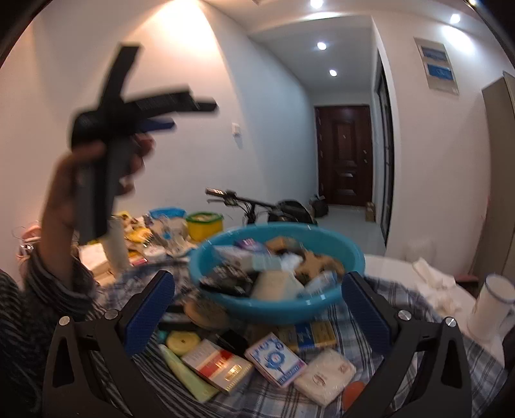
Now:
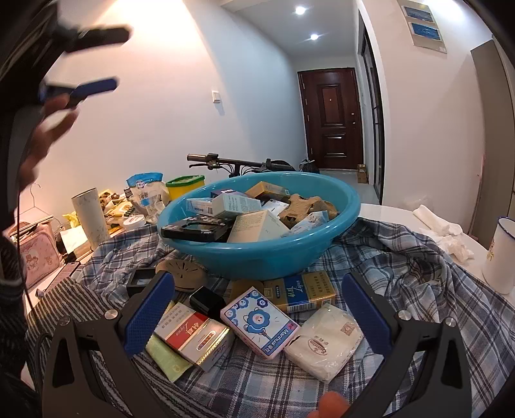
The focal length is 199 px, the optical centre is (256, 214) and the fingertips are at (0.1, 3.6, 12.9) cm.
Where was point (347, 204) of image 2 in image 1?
[354, 264]
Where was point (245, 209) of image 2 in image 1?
[268, 268]
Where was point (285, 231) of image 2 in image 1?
[300, 289]
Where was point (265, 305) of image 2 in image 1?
[281, 348]
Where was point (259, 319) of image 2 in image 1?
[276, 358]
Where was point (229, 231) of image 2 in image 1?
[253, 285]
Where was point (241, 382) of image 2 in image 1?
[258, 404]
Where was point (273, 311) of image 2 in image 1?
[287, 353]
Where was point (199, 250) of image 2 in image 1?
[229, 303]
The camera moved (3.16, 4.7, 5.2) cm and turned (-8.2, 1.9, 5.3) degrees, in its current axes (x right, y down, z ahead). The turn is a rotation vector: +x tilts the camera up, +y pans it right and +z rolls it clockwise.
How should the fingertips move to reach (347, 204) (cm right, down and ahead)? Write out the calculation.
In image 1: (354, 264)
Lens distortion: too large to triangulate
Depth: about 27.4 cm
Right of the camera: about 13.6 cm
Down from the camera: about -1.5 cm
From the fingertips = (right, down, depth) - fingertips = (13.6, -1.5, 27.4) - (0.1, 3.6, 12.9) = (13.5, -5.1, 14.5) cm
If I closed now, would that point be between the fingertips? no
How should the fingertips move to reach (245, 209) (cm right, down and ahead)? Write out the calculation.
In image 1: (268, 268)
Lens distortion: small
Corrected for the turn = (268, 268) rotated by (8.2, -1.9, -5.3) degrees = (265, 237)
Disparity in y = 237 - 209 = 28 px
Pixels from centre = 237 - 214 = 23 px
Depth = (focal length * move down - pixels from centre * move ahead) / disparity = (199 * 4.7 - 23 * 5.2) / 28 = (935.3 - 119.6) / 28 = 815.7 / 28 = 29.1 cm
Right of the camera = (x - centre x) * depth / focal length = (245 - 256) * 29.1 / 199 = -1.6 cm
Down from the camera = (y - centre y) * depth / focal length = (209 - 214) * 29.1 / 199 = -0.7 cm
From the fingertips = (right, down, depth) - fingertips = (-1.6, -0.7, 29.1) - (0.1, 3.6, 12.9) = (-1.7, -4.3, 16.2) cm
If I closed now, would that point be between the fingertips? no
